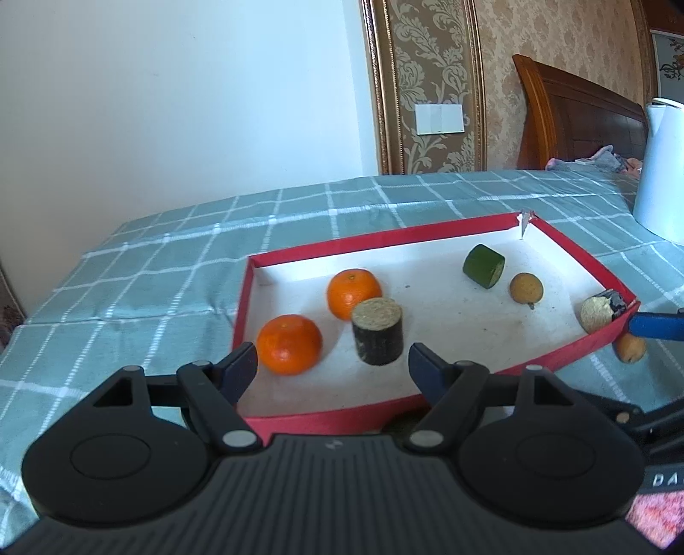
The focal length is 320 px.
**Does this frame include the small tan round fruit? (Y/N)**
Y

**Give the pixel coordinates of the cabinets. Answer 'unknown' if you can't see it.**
unknown

